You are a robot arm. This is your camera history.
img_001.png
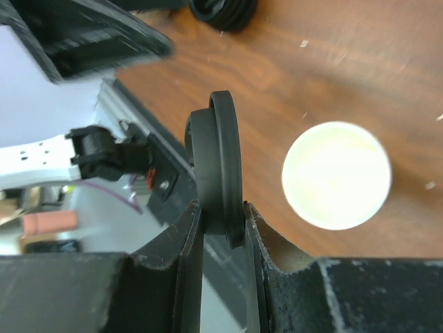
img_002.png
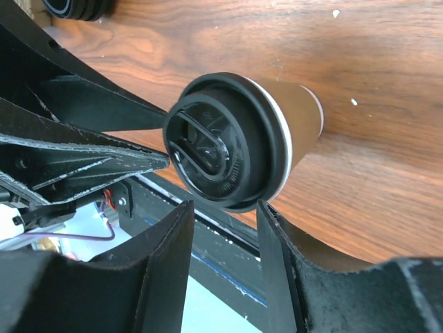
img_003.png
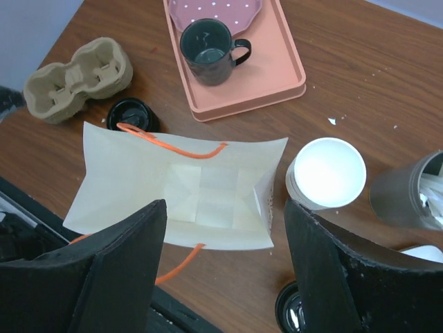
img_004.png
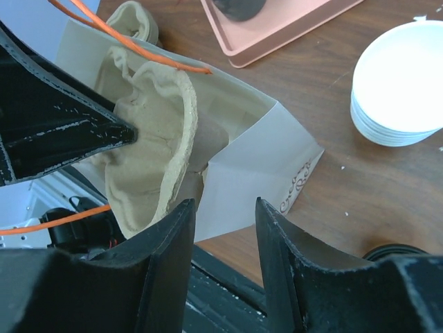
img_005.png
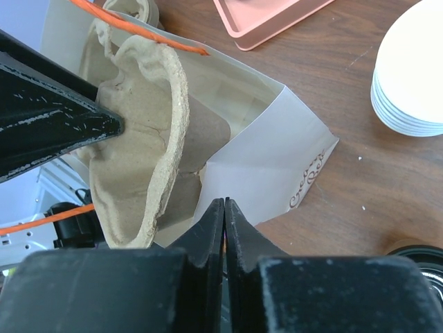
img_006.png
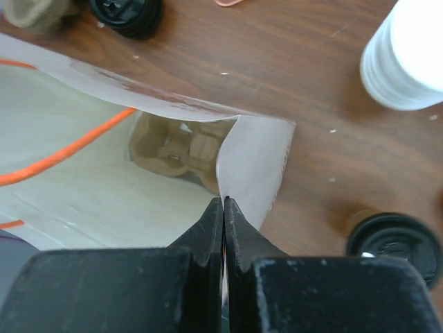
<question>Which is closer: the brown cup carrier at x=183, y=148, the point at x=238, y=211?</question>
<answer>The point at x=238, y=211</answer>
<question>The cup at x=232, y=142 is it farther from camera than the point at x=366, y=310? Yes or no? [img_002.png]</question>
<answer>Yes</answer>
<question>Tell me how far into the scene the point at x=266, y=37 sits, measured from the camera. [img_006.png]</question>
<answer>0.378 m</answer>
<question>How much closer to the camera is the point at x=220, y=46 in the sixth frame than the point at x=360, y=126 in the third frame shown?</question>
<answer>0.116 m</answer>
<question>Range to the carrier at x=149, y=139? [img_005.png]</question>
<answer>0.180 m</answer>
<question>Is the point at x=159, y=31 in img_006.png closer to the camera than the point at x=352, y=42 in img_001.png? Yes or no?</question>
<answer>No</answer>
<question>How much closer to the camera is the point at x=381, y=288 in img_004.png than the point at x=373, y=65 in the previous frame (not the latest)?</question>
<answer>0.312 m</answer>
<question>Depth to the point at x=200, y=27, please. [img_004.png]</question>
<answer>0.502 m</answer>
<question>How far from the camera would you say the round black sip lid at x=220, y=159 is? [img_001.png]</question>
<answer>0.121 m</answer>
